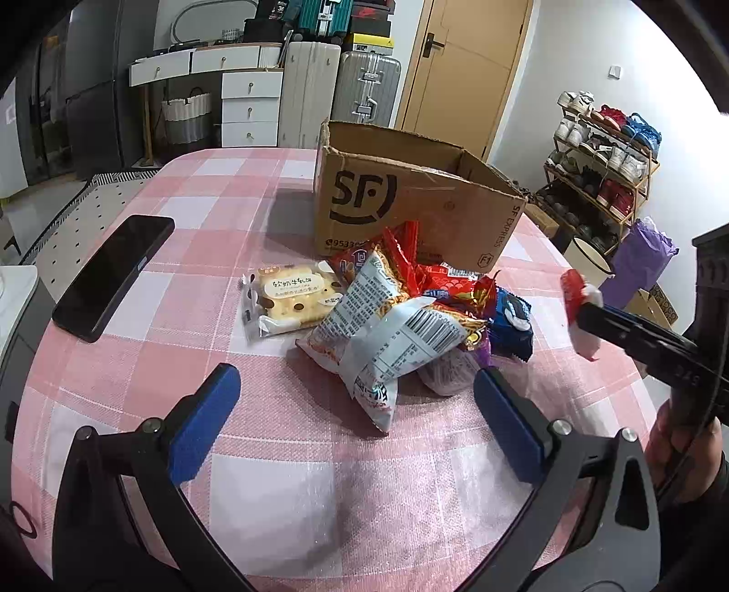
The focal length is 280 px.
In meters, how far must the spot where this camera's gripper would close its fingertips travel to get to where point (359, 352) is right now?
0.006

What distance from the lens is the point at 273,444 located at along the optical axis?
0.144 meters

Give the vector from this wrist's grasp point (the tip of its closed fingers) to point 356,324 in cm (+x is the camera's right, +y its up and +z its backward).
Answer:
(0.0, 1.5, -0.9)

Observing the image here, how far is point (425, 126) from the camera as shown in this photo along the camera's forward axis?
6.538ft

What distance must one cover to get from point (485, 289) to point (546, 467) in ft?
0.460

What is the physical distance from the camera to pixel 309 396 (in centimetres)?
17.1

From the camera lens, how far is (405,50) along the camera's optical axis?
1494 millimetres

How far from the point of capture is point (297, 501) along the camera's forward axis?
0.396 feet

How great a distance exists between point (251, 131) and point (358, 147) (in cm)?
142.7

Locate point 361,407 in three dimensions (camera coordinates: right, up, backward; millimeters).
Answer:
(3, -81, -172)

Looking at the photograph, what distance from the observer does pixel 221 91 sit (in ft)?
3.834

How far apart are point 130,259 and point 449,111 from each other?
241.0 centimetres

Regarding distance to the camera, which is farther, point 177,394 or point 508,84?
point 508,84

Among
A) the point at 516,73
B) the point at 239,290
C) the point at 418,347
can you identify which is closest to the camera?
the point at 418,347

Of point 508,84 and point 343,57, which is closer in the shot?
point 343,57

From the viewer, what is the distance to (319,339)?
0.512ft

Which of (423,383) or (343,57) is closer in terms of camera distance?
(423,383)

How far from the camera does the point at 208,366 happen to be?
0.170 m

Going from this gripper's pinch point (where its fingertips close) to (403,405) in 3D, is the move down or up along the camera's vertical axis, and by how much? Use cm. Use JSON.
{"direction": "down", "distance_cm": 4.8}

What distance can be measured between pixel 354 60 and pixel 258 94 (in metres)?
0.567

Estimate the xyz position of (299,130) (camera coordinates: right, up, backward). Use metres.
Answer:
(-0.338, 0.908, -1.441)

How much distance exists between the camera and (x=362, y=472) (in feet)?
0.461

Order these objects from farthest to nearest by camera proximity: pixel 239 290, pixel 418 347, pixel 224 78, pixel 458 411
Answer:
1. pixel 224 78
2. pixel 239 290
3. pixel 458 411
4. pixel 418 347

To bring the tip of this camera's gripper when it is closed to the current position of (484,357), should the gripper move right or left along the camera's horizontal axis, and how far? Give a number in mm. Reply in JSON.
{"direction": "right", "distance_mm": 74}

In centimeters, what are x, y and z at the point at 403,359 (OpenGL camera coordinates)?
(2.3, -3.6, -13.2)

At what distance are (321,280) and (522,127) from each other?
2501mm

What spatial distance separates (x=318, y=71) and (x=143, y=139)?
128.0 centimetres
